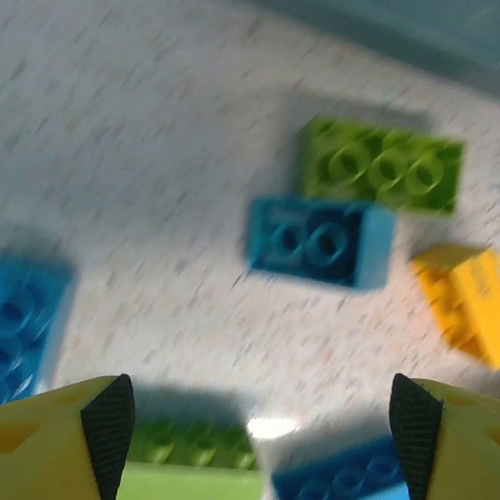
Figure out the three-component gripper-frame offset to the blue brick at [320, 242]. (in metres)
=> right by 0.021 m / up by 0.006 m / forward by 0.071 m
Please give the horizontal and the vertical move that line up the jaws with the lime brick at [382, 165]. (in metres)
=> right by 0.047 m / up by 0.030 m
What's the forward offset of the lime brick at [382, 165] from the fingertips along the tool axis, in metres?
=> 0.091 m
